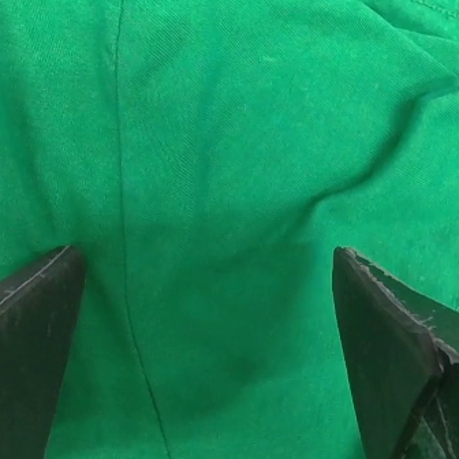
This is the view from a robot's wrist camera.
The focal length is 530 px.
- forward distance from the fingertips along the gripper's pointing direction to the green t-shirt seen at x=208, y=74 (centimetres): 4
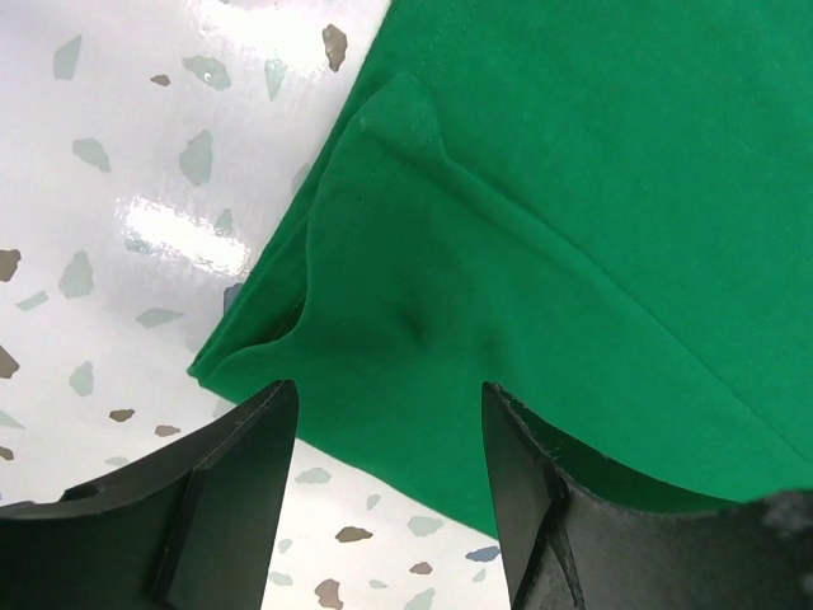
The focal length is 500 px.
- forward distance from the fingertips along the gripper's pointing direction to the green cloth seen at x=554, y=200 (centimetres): 6
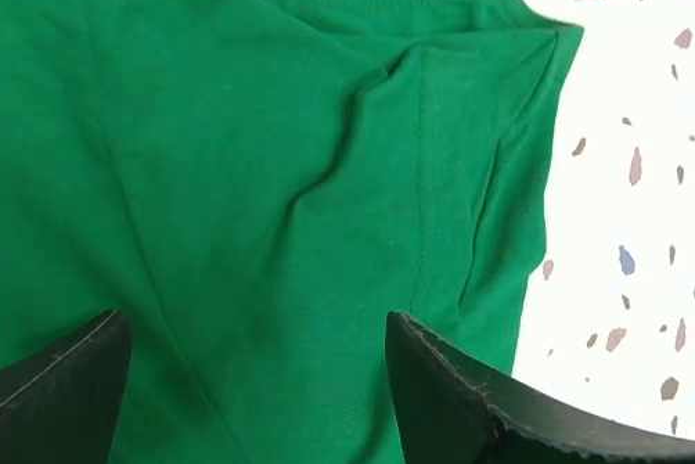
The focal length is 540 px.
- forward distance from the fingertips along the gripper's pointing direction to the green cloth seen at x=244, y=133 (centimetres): 6
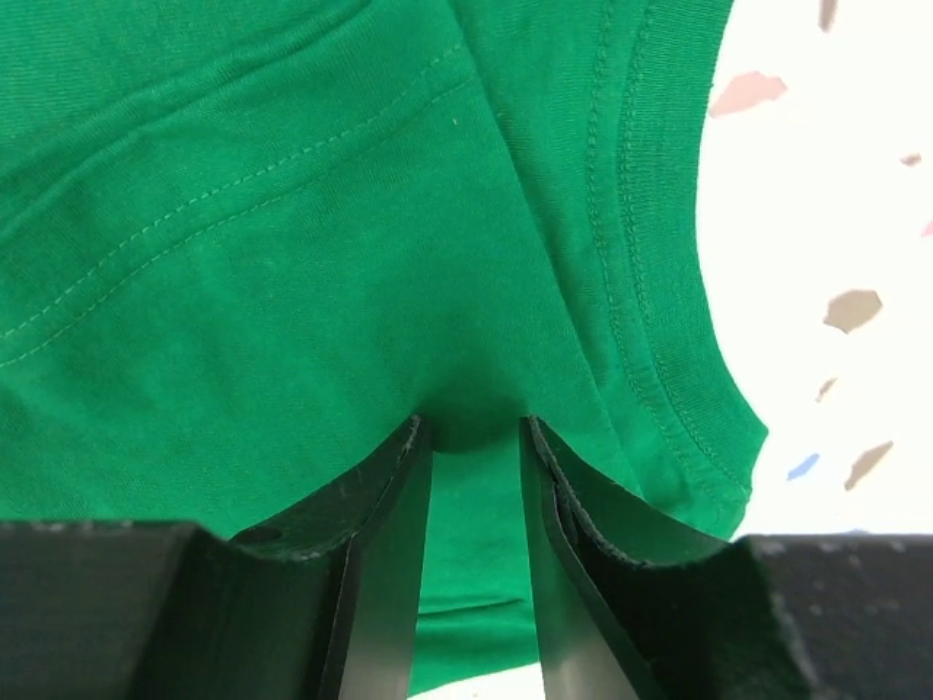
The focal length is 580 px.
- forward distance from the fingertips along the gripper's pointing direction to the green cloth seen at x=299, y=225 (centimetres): 2
